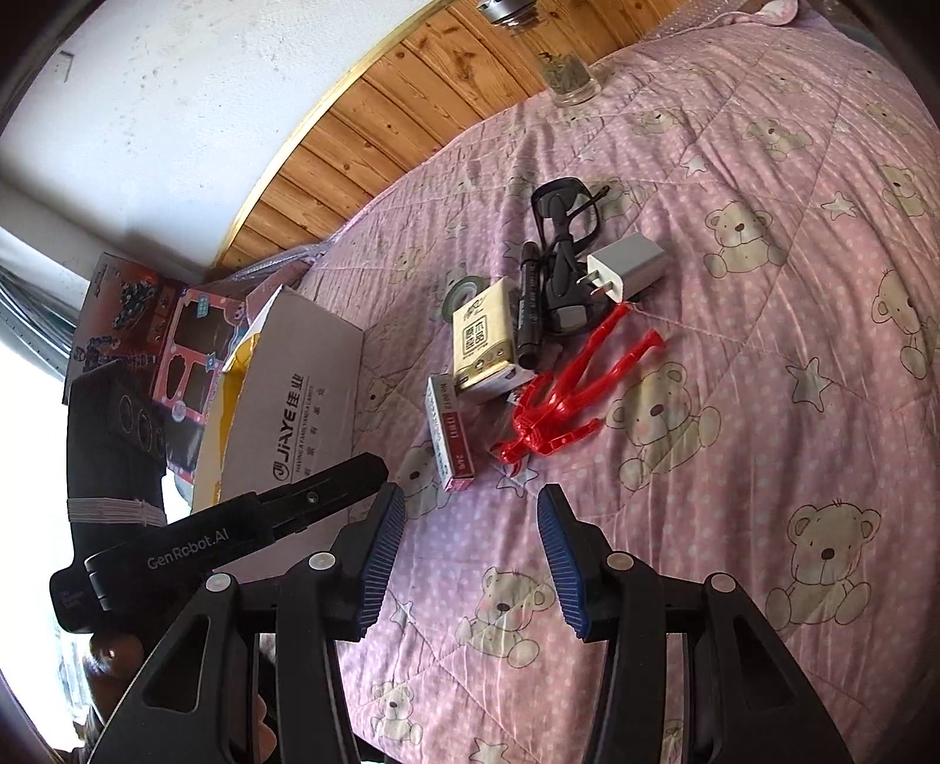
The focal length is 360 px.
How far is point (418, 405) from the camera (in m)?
0.30
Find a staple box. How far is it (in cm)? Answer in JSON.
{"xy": [450, 435], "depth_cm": 21.8}
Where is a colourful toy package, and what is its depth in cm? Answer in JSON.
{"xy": [171, 335], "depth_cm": 72.2}
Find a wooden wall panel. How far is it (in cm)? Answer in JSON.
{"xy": [412, 112], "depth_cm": 47.3}
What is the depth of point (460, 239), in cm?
35.9
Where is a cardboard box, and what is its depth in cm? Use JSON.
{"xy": [294, 400], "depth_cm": 31.3}
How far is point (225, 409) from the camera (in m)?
0.45
